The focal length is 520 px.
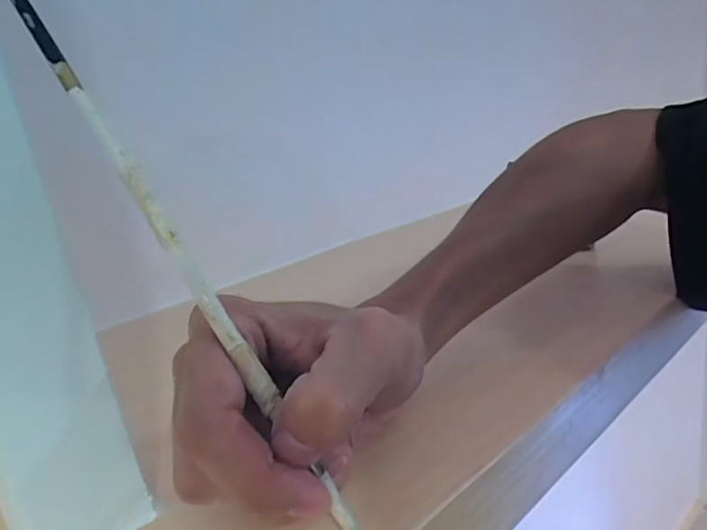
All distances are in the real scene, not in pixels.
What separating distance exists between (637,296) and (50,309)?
0.314m

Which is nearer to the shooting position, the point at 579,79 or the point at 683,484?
the point at 579,79

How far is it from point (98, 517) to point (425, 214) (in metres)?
0.490

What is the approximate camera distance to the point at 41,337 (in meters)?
0.164

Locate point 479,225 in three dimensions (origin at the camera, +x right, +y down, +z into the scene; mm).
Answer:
(64, -20, 256)

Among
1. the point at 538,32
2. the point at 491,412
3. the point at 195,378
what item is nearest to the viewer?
the point at 195,378

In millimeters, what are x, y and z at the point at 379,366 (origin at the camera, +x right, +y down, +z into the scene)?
(8, 29, 148)

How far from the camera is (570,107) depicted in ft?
3.968

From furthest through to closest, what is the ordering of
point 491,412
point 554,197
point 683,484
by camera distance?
point 683,484 > point 554,197 > point 491,412

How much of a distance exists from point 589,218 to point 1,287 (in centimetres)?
28.2

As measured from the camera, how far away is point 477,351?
0.275m

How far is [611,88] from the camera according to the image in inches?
49.75

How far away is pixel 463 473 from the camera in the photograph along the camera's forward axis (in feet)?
0.627

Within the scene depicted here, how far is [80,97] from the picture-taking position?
0.164 metres

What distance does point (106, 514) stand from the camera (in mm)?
181

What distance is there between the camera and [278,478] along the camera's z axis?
144 millimetres

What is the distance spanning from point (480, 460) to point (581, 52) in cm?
112.5

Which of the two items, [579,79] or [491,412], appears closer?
[491,412]

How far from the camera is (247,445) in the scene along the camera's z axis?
0.145m

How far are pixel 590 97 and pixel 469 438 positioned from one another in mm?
1252

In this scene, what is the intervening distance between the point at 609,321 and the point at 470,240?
0.370ft

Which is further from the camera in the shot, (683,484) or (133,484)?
(683,484)

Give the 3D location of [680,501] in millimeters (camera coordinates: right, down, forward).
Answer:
(933, 675, 1397)
